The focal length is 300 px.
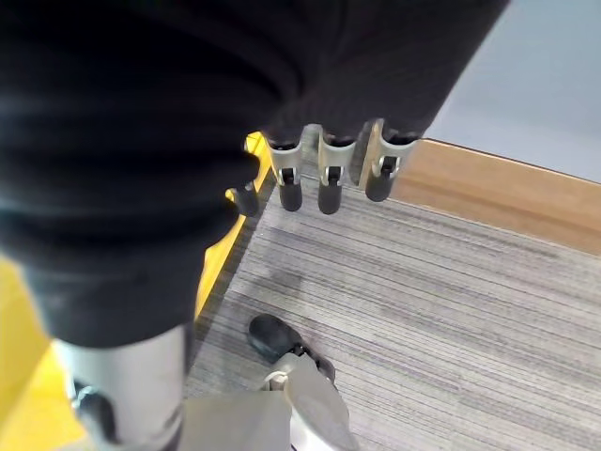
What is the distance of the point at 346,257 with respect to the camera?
59.4 cm

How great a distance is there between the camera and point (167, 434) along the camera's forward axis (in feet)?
0.29

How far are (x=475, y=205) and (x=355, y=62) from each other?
615 mm

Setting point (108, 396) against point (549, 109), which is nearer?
point (108, 396)

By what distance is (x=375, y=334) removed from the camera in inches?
21.32

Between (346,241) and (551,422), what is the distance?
1.492 feet

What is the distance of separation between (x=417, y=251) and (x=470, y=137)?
0.758 feet

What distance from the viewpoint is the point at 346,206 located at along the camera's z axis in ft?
2.08

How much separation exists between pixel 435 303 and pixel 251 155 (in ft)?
1.91

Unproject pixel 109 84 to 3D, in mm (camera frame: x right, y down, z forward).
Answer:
(-27, -24, 45)

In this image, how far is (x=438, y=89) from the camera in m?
0.09

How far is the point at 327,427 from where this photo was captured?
236 mm

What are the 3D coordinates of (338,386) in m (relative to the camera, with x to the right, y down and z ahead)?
(0.090, 0.251, 0.511)

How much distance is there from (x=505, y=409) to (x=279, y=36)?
0.66 m

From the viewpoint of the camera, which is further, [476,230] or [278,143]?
[476,230]

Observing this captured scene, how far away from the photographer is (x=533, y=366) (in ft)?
1.69

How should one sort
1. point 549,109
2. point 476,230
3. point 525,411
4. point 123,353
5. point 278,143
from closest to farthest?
1. point 123,353
2. point 278,143
3. point 549,109
4. point 525,411
5. point 476,230

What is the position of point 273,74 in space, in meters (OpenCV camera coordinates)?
(-0.003, -0.034, 0.061)

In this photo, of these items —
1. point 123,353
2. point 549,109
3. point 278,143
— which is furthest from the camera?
point 549,109

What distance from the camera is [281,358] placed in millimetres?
462

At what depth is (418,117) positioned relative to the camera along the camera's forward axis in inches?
4.04

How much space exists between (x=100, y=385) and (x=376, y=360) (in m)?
0.53
